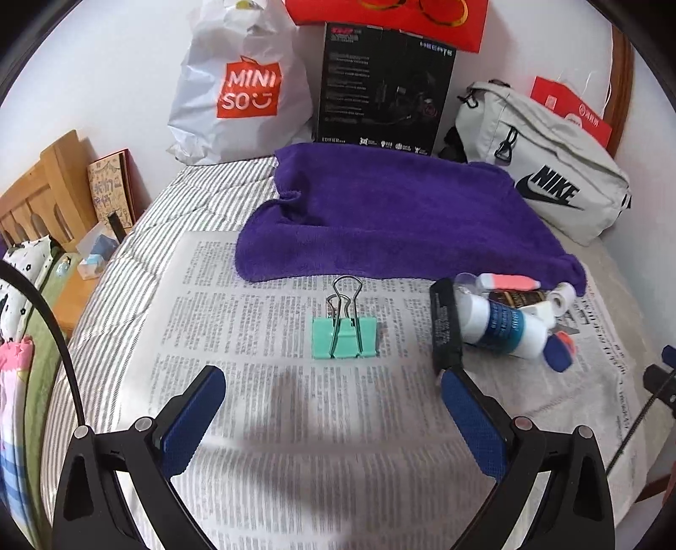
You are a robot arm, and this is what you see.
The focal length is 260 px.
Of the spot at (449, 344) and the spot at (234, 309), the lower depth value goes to the spot at (449, 344).
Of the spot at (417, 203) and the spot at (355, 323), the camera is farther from the spot at (417, 203).
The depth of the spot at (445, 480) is 11.3 centimetres.
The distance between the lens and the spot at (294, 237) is 19.2 centimetres.
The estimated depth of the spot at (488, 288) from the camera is 20.9 centimetres.
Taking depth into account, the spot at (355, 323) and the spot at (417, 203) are 20.2 centimetres apart.
